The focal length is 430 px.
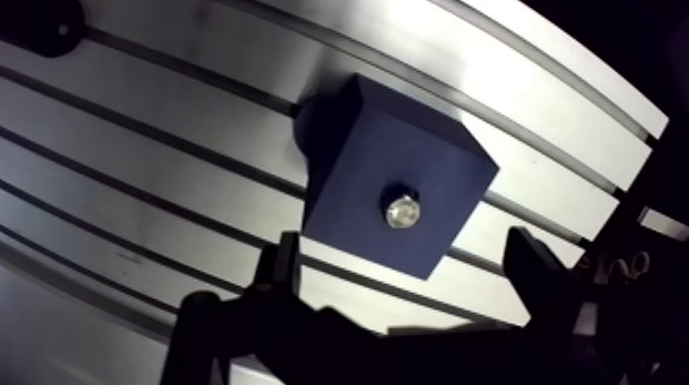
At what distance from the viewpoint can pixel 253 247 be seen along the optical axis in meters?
0.301

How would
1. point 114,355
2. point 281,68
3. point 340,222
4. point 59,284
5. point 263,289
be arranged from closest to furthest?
point 263,289, point 340,222, point 281,68, point 59,284, point 114,355

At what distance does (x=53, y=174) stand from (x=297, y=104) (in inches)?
7.81

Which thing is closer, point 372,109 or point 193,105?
point 372,109

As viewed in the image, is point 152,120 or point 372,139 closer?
point 372,139

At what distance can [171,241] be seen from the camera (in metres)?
0.298

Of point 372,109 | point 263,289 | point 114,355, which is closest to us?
point 263,289

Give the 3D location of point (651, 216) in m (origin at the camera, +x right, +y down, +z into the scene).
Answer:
(1.262, 0.101, 1.411)

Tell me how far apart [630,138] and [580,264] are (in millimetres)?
1520

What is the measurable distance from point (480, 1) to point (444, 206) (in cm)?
12.5

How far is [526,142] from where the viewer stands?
10.65 inches

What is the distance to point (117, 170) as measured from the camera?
0.886ft

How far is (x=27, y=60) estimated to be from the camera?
228 mm

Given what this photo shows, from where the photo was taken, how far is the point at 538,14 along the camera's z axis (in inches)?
8.90

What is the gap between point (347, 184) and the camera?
199mm

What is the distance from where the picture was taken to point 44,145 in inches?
10.20

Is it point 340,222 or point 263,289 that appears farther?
point 340,222

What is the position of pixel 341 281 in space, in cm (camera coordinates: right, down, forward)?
(-0.2, 6.7, 31.6)

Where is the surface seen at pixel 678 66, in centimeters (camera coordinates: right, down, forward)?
(71.2, -26.6, 66.9)

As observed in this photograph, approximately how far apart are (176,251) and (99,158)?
91 millimetres

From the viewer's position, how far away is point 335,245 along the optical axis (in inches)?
8.45

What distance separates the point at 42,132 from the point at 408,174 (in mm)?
261

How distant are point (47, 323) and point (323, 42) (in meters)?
0.362
